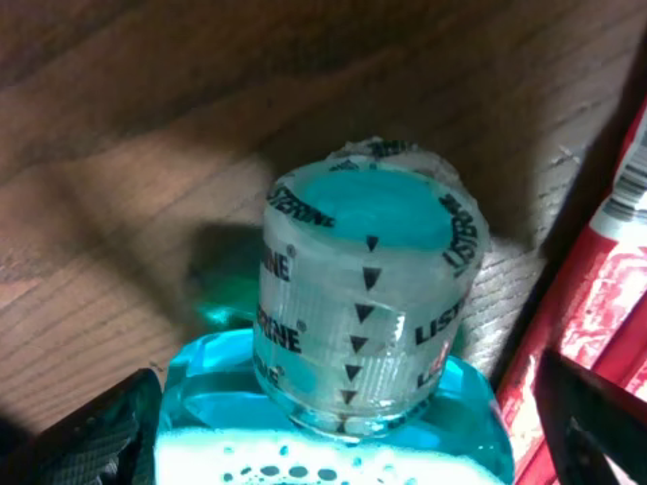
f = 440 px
the spot at pixel (322, 65) z-depth: 7.2 cm
the spot at pixel (72, 427) distance from viewpoint: 6.9 cm
direct distance the spot at pixel (318, 63)–the spot at pixel (546, 125): 4.0 cm
